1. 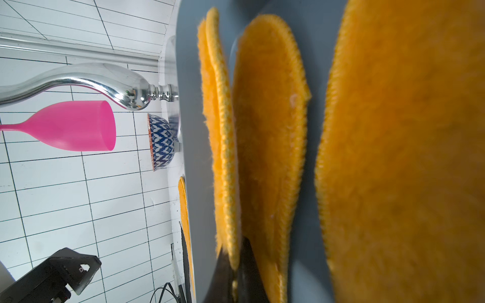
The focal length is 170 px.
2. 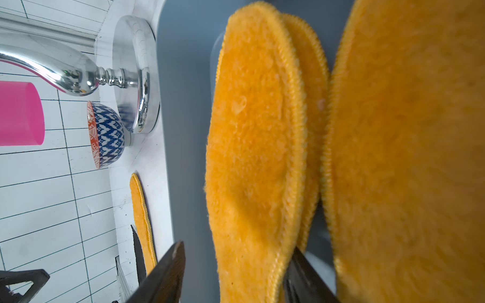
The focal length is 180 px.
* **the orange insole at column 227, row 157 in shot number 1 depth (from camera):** 7.5 cm.
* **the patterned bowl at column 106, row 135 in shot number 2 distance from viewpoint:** 29.0 cm.
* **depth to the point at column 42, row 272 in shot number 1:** 22.1 cm.
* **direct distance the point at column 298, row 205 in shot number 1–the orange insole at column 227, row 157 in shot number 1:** 4.3 cm.
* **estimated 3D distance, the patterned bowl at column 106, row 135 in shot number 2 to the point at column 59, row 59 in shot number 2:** 12.6 cm.
